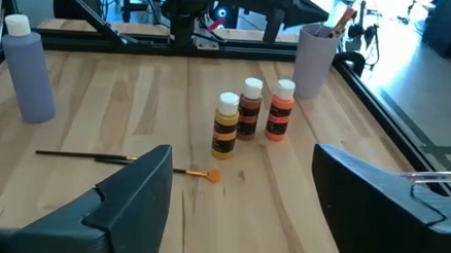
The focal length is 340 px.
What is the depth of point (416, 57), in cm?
308.1
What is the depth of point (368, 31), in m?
2.536
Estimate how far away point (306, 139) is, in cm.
55.4
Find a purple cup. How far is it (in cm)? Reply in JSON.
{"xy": [317, 46], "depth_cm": 60.5}
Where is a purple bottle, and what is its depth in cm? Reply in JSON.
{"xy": [22, 40], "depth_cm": 45.5}
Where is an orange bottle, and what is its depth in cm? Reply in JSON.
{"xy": [283, 98], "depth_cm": 50.4}
